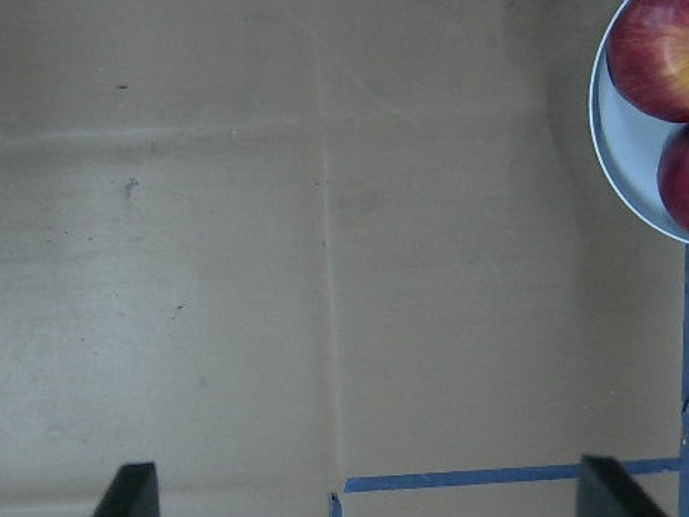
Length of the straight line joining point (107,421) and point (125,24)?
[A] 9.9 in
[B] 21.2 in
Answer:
[A]
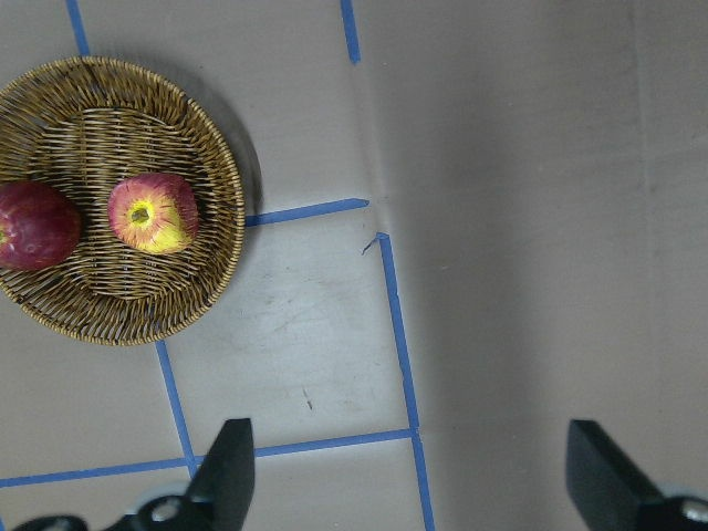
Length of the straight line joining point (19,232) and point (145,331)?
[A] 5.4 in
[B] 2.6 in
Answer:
[A]
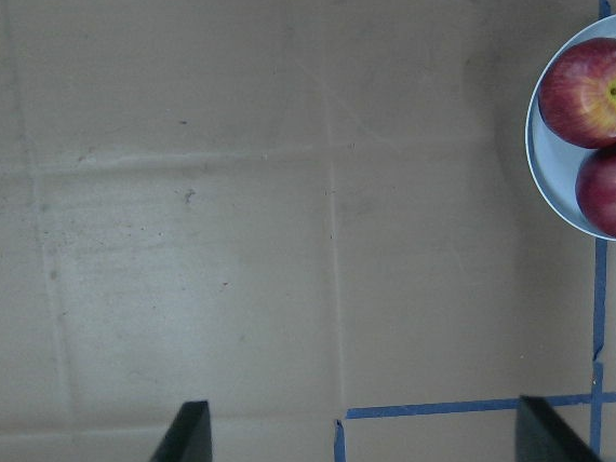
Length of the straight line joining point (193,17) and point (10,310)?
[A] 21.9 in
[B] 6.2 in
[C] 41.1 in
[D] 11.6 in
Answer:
[D]
